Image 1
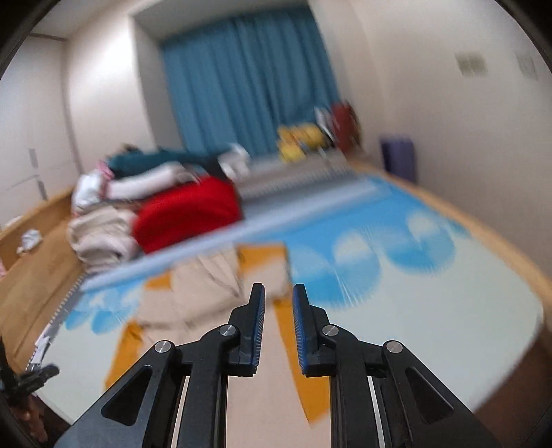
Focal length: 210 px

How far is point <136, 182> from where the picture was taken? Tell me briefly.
In camera coordinates, point <136, 182> has a depth of 97.0 centimeters.
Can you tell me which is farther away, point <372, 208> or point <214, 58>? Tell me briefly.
Out of point <372, 208> and point <214, 58>, the one further from the camera is point <214, 58>.
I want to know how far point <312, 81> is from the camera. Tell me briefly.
In this image, the depth of point <312, 81> is roughly 169.4 centimeters.
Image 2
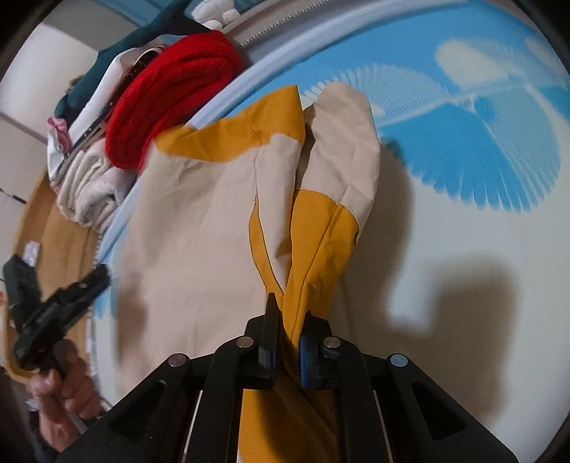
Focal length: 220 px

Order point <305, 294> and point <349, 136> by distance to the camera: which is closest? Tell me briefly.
Between point <305, 294> and point <349, 136>, the one closer to the camera is point <305, 294>.
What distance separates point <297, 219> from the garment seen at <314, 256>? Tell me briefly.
Between point <297, 219> and the garment seen at <314, 256>, the distance is 2.6 centimeters.
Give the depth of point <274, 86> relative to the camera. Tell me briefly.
Measured from the camera, point <274, 86> is 27.1 centimeters away.
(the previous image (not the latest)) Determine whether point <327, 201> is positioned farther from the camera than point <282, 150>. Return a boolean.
false
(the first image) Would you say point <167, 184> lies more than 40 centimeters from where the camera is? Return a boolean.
true
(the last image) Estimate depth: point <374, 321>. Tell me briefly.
Point <374, 321> lies at roughly 11.8 centimeters from the camera.
